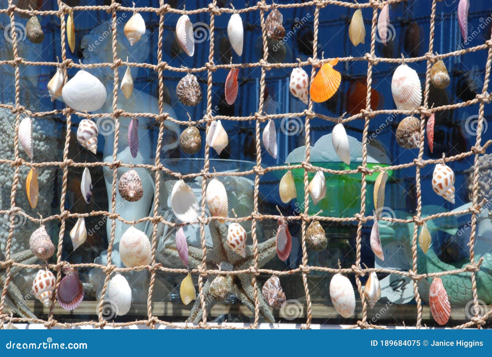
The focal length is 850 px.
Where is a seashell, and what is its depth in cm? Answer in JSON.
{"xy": [439, 302], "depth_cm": 89.3}
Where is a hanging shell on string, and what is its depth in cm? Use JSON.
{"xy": [342, 295], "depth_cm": 89.8}
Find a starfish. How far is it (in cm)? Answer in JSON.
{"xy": [237, 263], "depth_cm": 95.1}
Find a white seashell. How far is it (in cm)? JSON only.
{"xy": [406, 88], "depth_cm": 90.2}
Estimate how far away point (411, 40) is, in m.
0.99
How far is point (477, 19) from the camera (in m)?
0.99
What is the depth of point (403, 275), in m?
0.96
